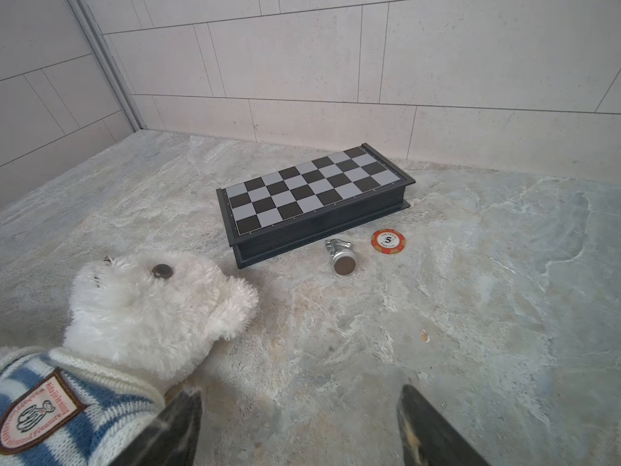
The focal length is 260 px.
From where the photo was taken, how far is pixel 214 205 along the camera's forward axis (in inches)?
16.77

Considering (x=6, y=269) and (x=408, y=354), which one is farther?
(x=6, y=269)

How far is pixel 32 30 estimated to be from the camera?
1.776 feet

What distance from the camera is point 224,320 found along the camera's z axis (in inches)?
8.92

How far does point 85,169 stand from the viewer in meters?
0.57

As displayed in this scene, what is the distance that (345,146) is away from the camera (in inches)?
21.23

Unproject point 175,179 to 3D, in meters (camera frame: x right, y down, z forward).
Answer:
(-0.265, -0.095, 0.499)

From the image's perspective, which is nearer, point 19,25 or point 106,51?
point 19,25

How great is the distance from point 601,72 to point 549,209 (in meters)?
0.15

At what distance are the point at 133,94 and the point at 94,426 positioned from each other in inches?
31.64

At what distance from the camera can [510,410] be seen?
0.20 metres

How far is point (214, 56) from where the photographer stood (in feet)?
1.78

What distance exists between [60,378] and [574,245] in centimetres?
48.8

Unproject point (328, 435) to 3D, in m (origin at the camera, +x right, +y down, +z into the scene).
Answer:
(0.014, 0.148, 0.196)

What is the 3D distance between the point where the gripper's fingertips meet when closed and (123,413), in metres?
0.13

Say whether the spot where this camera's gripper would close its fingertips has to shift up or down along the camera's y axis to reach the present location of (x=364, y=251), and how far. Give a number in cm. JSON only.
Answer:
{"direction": "up", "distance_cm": 3.3}

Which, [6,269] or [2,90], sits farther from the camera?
[2,90]

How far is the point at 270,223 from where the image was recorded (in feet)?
1.05

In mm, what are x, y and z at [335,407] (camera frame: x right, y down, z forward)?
(20, 135, 209)

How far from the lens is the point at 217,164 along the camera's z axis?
52.7 centimetres

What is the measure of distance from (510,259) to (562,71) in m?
0.24

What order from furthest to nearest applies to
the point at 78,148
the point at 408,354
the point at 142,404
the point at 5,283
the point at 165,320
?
the point at 78,148
the point at 5,283
the point at 408,354
the point at 165,320
the point at 142,404

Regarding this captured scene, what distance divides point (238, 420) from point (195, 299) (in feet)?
0.34

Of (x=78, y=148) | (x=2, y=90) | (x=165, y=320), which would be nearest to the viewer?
(x=165, y=320)

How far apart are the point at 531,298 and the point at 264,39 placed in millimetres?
531

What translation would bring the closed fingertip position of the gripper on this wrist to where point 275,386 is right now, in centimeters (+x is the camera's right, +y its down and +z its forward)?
(-2.4, 7.1, 13.3)

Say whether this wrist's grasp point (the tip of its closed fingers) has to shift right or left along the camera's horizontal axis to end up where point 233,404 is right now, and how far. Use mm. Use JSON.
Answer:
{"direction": "left", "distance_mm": 59}
